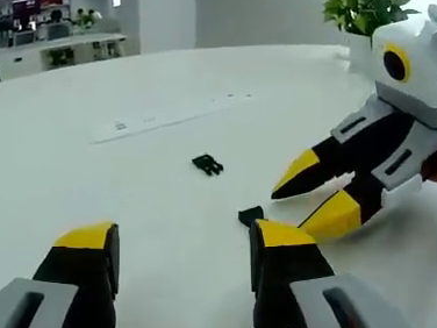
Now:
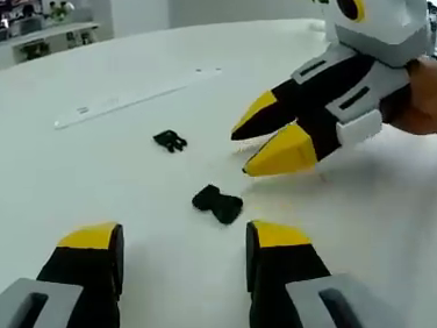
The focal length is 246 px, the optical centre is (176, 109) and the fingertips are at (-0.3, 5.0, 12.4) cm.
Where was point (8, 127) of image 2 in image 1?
[41, 136]
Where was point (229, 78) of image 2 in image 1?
[263, 106]
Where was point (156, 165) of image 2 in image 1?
[193, 188]
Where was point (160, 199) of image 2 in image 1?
[199, 220]
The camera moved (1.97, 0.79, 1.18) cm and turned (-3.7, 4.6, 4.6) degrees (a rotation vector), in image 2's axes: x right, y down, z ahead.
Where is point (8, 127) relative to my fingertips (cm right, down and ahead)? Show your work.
In image 1: (41, 136)
Lens distortion: too large to triangulate
Depth by eye ≈ 26.6 cm
Right of the camera ≈ -21.8 cm
Down from the camera ≈ 2.4 cm
From the fingertips = (right, down, depth) − fingertips = (-21.8, 2.4, 26.6) − (-0.3, 5.0, 12.4) = (-21.5, -2.6, 14.2) cm
Would the fingertips close on that exact spot? no
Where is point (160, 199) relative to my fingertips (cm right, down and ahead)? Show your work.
In image 1: (199, 220)
Lens distortion: too large to triangulate
Depth by eye ≈ 15.4 cm
Right of the camera ≈ -1.0 cm
Down from the camera ≈ 5.9 cm
From the fingertips = (right, down, depth) − fingertips = (-1.0, 5.9, 15.4) − (-0.3, 5.0, 12.4) = (-0.7, 0.9, 3.0) cm
Would the fingertips close on that exact spot? no
